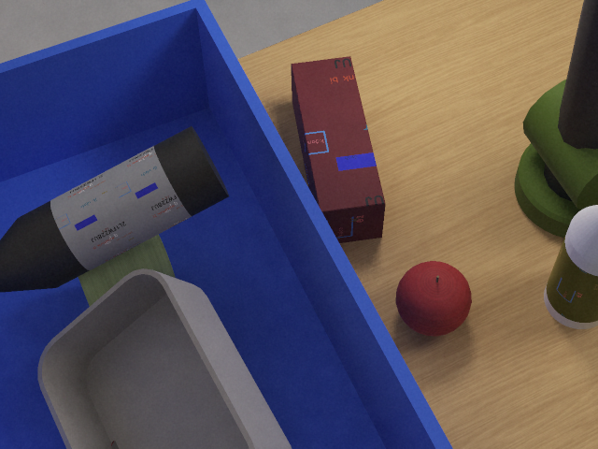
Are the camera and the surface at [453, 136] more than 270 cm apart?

No.

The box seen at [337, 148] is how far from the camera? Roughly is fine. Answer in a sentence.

Its depth is about 112 cm.

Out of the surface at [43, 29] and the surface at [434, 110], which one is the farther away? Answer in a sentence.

It would be the surface at [43, 29].

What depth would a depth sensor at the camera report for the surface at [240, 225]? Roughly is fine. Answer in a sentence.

I'd say 114 cm.

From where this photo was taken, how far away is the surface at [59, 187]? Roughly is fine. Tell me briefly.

Roughly 117 cm.

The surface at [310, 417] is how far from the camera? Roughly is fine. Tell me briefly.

Estimated at 102 cm.

